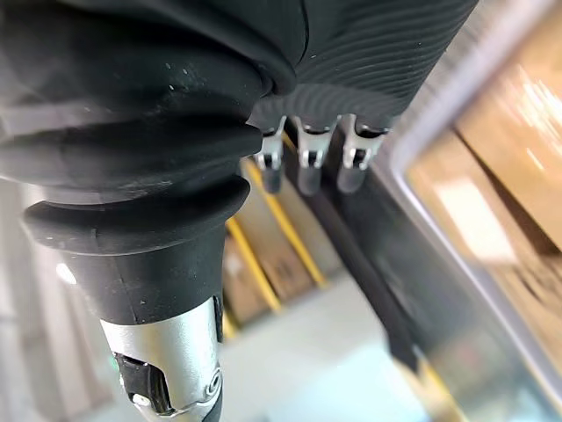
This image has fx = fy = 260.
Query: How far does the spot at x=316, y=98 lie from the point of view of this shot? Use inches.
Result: roughly 3.8 inches
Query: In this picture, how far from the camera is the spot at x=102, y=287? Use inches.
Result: roughly 2.6 inches
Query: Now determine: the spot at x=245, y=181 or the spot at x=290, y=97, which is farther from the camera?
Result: the spot at x=290, y=97
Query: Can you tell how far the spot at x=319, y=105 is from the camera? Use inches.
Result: roughly 4.1 inches
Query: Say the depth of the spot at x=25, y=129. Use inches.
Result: roughly 1.8 inches
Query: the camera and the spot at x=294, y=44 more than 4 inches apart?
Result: no
